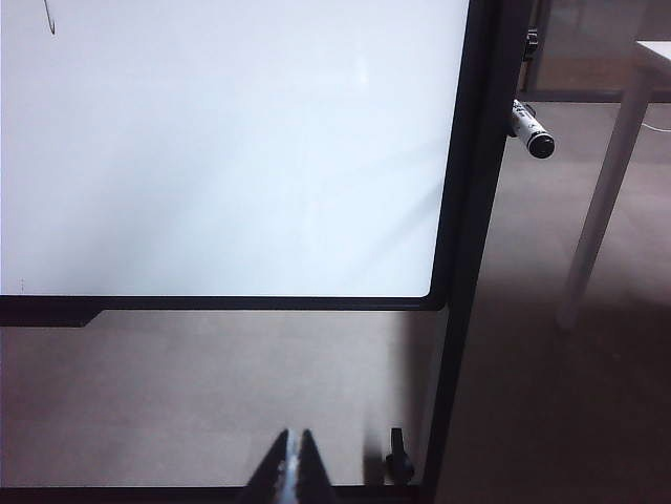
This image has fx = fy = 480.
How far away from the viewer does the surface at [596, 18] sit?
2726 millimeters
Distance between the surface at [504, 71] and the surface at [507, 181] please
1999 millimeters
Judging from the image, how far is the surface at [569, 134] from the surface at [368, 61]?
2694 millimeters
